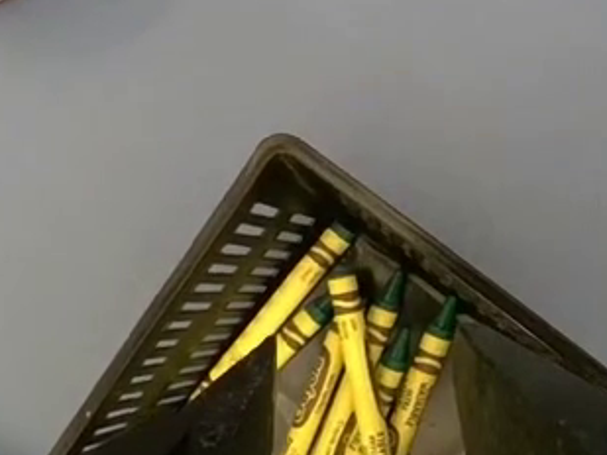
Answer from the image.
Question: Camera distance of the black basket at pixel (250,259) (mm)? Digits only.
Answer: 187

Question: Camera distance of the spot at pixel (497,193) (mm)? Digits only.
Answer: 199

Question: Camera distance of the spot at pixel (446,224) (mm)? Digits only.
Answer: 203

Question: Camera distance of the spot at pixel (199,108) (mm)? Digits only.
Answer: 225

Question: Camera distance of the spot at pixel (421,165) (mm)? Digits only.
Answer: 205

